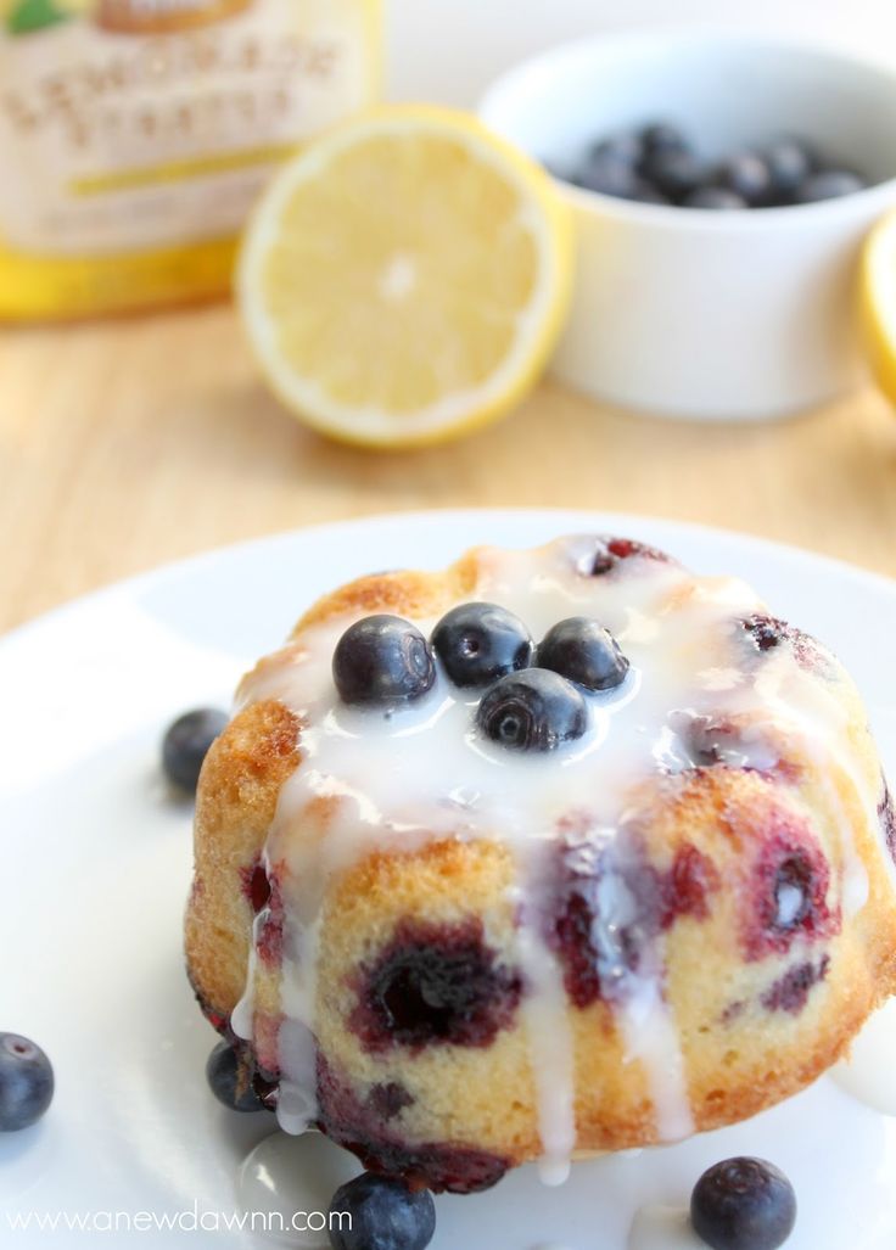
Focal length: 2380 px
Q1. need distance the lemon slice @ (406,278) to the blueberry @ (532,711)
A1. ~18.8 cm

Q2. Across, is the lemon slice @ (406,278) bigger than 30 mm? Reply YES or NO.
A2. YES

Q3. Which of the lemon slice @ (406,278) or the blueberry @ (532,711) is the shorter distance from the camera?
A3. the blueberry

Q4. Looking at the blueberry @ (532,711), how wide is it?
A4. ~1.3 cm

